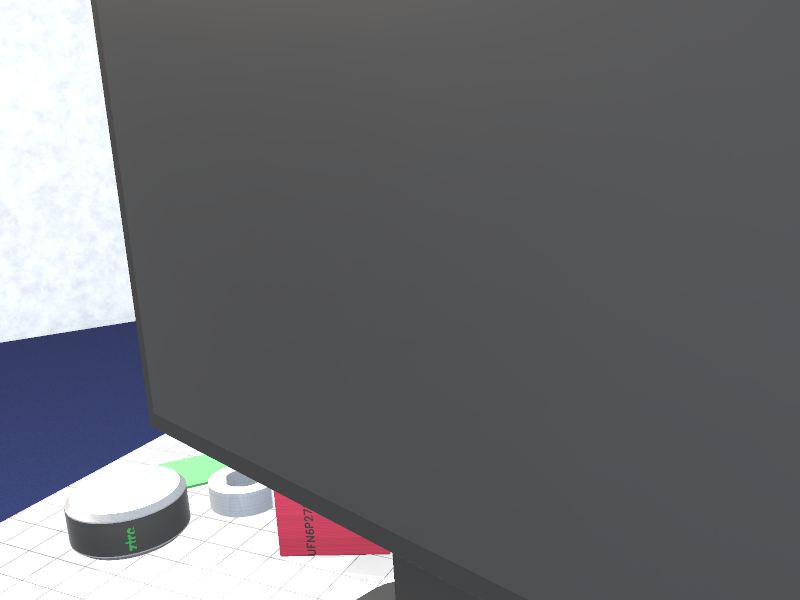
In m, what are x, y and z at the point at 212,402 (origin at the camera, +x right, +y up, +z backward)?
(-0.106, -0.058, -0.451)

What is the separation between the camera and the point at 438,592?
352 mm

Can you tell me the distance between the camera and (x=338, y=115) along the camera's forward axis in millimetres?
321

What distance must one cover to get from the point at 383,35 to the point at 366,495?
0.649 ft

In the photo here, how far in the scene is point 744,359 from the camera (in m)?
0.218

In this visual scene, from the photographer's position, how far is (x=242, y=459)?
43.9cm

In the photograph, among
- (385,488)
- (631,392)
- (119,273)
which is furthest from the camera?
(119,273)

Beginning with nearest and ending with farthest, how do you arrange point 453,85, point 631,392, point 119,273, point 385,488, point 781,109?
point 781,109
point 631,392
point 453,85
point 385,488
point 119,273

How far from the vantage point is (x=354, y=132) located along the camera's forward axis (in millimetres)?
316

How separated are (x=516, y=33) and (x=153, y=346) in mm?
328

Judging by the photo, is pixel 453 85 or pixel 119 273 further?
pixel 119 273

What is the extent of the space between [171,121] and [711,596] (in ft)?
1.099

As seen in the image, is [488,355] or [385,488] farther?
[385,488]

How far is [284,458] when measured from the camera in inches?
15.97

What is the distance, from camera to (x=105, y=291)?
3.889 meters

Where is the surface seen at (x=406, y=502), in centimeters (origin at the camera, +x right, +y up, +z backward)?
(0.3, -8.6, -33.9)

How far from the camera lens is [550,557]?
0.285 m

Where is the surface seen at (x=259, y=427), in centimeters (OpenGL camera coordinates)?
(-7.4, -6.7, -41.8)

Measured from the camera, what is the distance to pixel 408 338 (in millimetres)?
317

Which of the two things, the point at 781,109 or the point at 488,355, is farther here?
the point at 488,355

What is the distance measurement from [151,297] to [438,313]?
9.59 inches

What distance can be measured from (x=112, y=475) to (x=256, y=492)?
4.36 inches

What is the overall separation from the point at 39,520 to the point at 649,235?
1.812 feet
